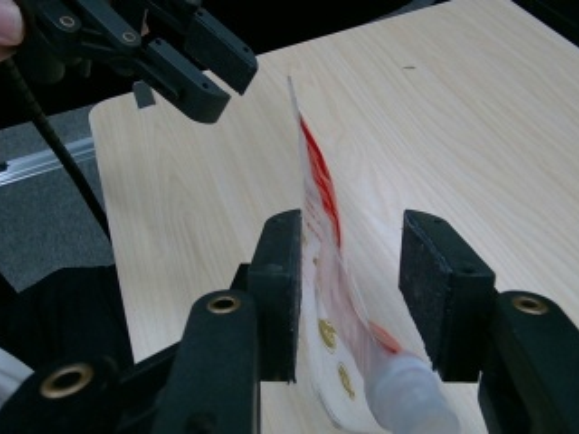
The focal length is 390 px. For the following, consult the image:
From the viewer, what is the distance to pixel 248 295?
72 millimetres

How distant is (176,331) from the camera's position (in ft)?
1.05

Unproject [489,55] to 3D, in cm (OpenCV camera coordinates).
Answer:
(25.5, -20.7, 48.1)

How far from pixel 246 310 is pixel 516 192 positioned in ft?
1.23

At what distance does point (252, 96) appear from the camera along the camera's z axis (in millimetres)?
469

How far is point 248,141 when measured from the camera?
428 mm

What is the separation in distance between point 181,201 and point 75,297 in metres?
0.15

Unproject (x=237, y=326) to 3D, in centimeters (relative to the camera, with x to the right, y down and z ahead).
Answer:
(-0.8, 1.8, 6.4)

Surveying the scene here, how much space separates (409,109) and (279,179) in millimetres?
174

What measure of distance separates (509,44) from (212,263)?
46.4 cm

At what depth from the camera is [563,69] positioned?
0.46m

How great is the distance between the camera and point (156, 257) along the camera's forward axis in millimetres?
359

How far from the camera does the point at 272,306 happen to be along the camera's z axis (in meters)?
0.07

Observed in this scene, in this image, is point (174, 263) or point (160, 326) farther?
point (174, 263)

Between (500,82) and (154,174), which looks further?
(500,82)

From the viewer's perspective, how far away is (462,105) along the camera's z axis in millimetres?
433

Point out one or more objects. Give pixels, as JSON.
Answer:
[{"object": "red-and-white spouted pouch", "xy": [326, 272]}]

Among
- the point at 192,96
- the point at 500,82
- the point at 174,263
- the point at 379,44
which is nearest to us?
the point at 192,96
